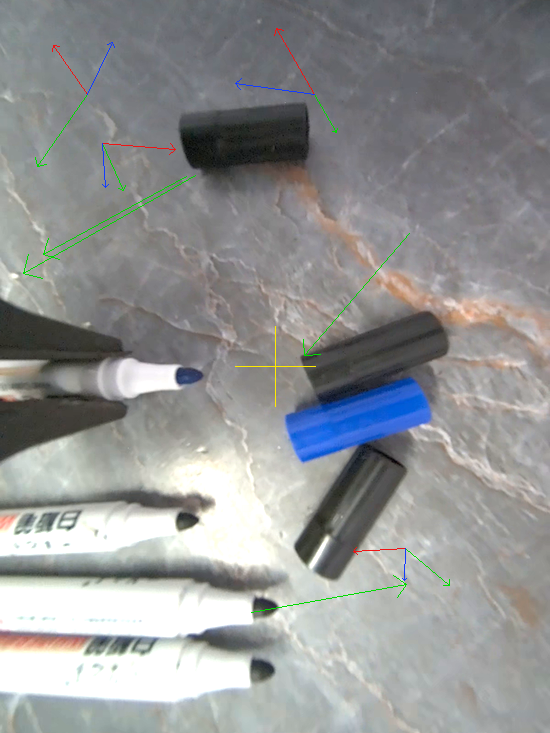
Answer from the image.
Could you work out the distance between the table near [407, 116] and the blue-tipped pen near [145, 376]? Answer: about 10.3 centimetres
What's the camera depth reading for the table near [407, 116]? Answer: about 9.2 centimetres
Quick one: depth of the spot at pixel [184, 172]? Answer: about 10.4 centimetres
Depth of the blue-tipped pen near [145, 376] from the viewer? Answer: about 8.3 centimetres
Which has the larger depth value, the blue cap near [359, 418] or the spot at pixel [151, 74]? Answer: the spot at pixel [151, 74]
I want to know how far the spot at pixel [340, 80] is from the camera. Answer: about 9.6 centimetres
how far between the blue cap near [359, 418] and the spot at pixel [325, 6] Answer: about 12.7 centimetres
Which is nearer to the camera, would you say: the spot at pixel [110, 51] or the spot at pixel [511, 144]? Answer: the spot at pixel [511, 144]
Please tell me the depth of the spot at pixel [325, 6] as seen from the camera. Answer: about 9.8 centimetres
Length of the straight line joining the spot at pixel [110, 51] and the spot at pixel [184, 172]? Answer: about 5.3 centimetres
